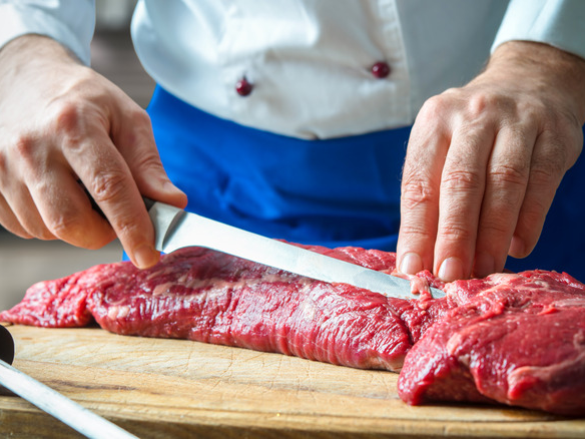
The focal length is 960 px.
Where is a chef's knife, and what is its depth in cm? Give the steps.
Location: (267, 250)
Endpoints: (150, 216), (442, 295)
Size in the image = sqrt((442 - 150)^2 + (295 - 216)^2) = 302 px
Actual size ≈ 18.8 cm
Depth = focal length * actual size / size in the image = 960 * 18.8 / 302 = 59.8 cm
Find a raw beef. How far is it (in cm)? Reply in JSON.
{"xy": [385, 332], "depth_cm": 55.3}
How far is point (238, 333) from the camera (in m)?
0.610
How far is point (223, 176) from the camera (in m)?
0.787
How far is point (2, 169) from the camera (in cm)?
62.5
